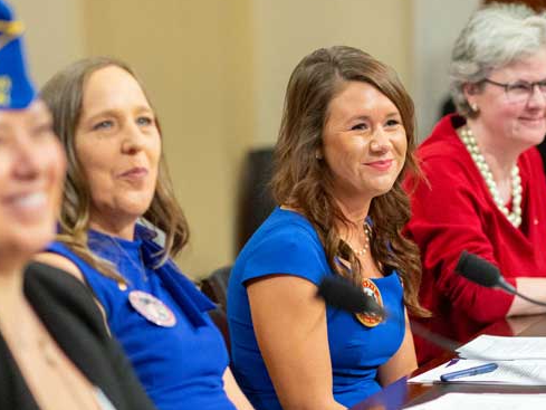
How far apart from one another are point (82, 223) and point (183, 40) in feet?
19.5

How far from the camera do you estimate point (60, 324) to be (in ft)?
8.67

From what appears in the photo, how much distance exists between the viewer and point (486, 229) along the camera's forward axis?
6025 mm

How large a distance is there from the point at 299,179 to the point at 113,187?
1.13 meters

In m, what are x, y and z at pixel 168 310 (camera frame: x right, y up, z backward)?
(-0.17, -0.17, -3.69)

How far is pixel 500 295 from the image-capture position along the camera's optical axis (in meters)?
5.42

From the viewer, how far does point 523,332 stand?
195 inches

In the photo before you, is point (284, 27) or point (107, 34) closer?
point (107, 34)

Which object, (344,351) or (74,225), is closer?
(74,225)

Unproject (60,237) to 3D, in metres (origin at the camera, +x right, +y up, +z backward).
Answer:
(-0.32, -0.05, -3.50)

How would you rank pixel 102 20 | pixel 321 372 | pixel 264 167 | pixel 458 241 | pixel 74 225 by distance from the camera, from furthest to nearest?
pixel 264 167
pixel 102 20
pixel 458 241
pixel 321 372
pixel 74 225

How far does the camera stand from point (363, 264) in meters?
4.77

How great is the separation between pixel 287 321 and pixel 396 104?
71cm

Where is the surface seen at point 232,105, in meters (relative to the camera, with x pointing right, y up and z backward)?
(-0.18, 0.44, -10.32)

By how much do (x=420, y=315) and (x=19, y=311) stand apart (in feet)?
8.63

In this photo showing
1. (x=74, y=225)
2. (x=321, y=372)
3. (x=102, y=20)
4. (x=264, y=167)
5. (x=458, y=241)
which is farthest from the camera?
(x=264, y=167)

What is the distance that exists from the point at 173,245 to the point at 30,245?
176 centimetres

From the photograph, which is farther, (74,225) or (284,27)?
(284,27)

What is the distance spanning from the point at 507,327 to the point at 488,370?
1.12 metres

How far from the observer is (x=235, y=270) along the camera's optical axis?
4562 millimetres

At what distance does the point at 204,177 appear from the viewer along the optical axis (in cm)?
987

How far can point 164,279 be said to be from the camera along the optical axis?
12.5 ft

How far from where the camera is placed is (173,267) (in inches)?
152
